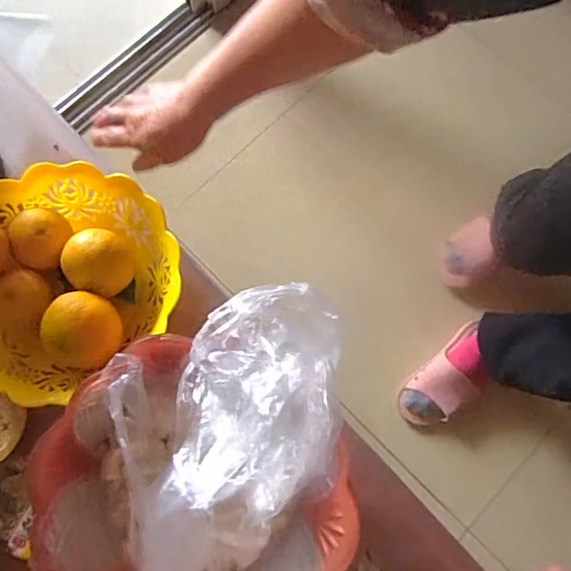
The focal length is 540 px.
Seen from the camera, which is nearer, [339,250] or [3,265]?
[3,265]

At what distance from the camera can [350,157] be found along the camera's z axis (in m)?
1.059

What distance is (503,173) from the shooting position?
108.8 centimetres

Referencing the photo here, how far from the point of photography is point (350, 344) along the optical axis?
1.115 m

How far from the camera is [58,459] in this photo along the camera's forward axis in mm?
461

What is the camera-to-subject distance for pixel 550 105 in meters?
1.022

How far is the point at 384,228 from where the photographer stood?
112.0 centimetres

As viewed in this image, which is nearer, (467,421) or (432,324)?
(467,421)

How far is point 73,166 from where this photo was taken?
0.548 meters

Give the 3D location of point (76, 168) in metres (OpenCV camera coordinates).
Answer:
(-0.220, -0.124, 0.547)

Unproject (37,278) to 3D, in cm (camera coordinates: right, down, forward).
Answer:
(-25.9, -0.8, 54.3)

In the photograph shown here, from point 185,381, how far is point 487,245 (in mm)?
808

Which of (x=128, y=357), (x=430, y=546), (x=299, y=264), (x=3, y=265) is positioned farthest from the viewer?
(x=299, y=264)

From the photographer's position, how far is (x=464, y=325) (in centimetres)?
110.0

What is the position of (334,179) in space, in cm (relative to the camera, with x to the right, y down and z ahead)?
(9.5, -21.2, 107.2)

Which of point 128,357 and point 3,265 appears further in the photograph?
point 3,265

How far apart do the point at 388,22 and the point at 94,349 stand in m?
0.392

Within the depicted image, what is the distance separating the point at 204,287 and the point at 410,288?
424 mm

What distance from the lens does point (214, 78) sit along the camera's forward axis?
0.445 metres

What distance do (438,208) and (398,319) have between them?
0.241 m

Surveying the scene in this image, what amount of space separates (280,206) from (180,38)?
0.465 meters

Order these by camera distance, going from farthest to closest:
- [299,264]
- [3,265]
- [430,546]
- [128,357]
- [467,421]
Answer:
[299,264] → [467,421] → [430,546] → [3,265] → [128,357]

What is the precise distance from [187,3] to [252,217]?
539 mm
